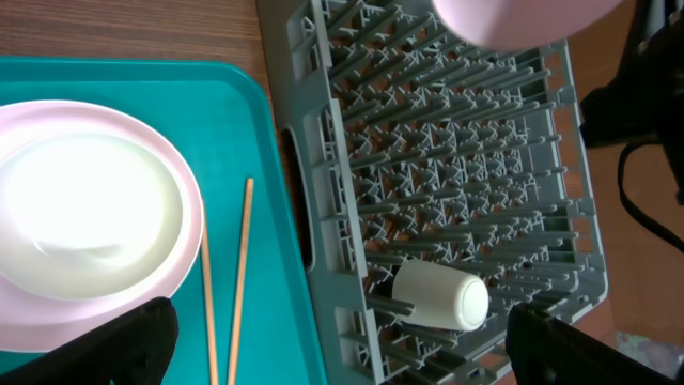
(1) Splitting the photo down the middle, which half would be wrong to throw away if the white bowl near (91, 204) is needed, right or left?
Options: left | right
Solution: left
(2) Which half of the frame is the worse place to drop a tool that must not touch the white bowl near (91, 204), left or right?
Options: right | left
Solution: left
